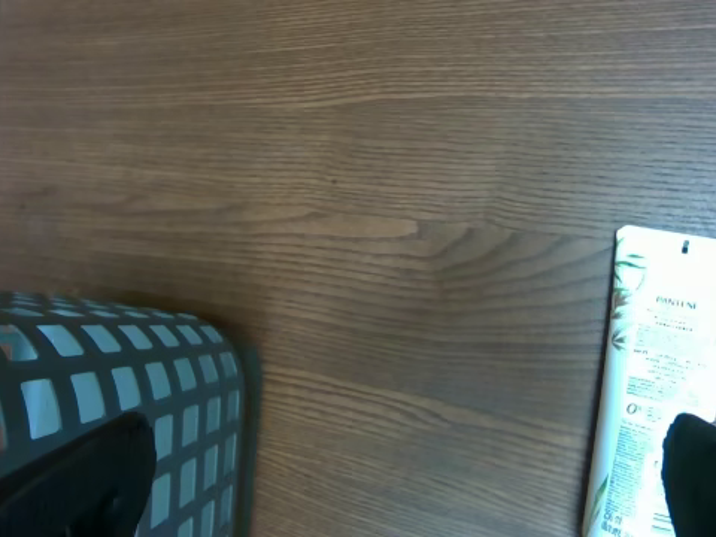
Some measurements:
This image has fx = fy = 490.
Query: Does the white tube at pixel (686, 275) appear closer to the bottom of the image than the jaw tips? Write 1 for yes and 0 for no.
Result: 0
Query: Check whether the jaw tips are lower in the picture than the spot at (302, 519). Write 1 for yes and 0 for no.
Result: 0
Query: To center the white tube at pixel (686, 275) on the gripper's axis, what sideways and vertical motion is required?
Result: right by 16.7 cm, down by 5.5 cm
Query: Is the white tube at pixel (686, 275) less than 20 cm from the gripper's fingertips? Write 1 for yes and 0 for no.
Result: 0
